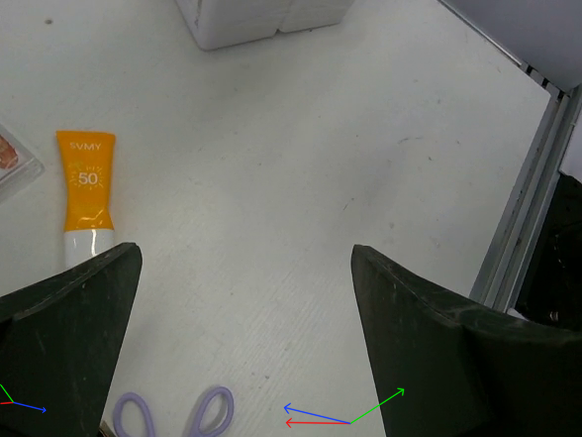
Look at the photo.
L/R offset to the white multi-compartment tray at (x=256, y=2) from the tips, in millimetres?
2 to the right
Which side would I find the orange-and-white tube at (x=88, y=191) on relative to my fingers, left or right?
left
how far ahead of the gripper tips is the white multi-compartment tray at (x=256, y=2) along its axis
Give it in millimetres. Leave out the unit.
287
